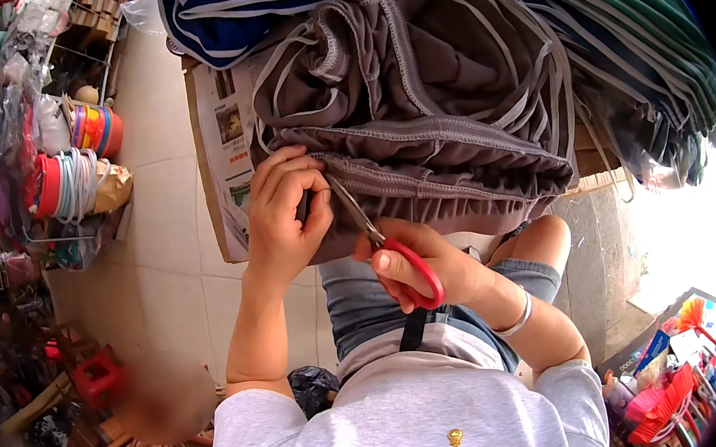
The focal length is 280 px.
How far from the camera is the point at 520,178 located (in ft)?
0.770

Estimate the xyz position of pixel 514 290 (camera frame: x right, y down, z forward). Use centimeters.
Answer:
(15.3, 6.2, 23.5)

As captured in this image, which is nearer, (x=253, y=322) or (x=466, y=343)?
(x=253, y=322)

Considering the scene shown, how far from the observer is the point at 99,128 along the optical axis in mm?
927

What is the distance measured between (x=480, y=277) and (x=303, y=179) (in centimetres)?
17.4

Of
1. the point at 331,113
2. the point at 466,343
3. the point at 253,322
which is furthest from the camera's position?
the point at 466,343

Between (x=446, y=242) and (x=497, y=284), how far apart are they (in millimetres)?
64

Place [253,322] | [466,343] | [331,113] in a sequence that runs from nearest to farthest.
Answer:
[331,113] < [253,322] < [466,343]

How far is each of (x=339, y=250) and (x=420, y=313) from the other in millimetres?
237

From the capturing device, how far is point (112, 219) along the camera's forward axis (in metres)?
1.134

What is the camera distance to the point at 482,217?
10.17 inches

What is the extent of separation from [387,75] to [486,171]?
0.128 metres

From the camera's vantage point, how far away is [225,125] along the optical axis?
0.294 m

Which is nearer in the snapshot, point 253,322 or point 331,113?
point 331,113

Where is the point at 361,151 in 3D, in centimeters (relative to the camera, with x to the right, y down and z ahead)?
(0.4, -6.4, 24.4)

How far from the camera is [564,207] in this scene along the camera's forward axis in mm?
943

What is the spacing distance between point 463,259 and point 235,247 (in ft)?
0.786

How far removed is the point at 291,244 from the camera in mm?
234

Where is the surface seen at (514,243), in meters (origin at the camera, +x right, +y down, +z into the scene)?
(0.395, 0.046, 0.620)

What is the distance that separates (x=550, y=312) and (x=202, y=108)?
0.473m

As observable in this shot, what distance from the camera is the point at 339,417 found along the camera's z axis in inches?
8.18

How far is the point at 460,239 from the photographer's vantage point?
0.977 m
